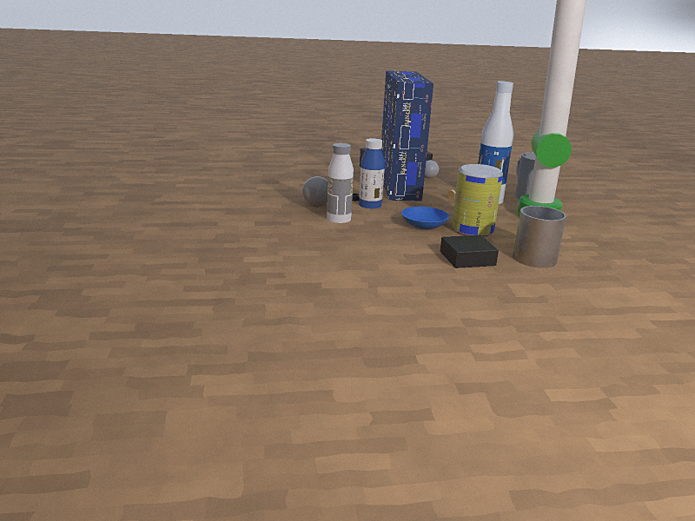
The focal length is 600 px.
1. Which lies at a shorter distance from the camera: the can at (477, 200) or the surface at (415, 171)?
The can at (477, 200)
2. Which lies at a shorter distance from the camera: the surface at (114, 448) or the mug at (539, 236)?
The surface at (114, 448)
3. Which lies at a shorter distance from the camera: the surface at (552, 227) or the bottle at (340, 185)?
The surface at (552, 227)
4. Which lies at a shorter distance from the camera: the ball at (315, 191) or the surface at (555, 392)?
The surface at (555, 392)
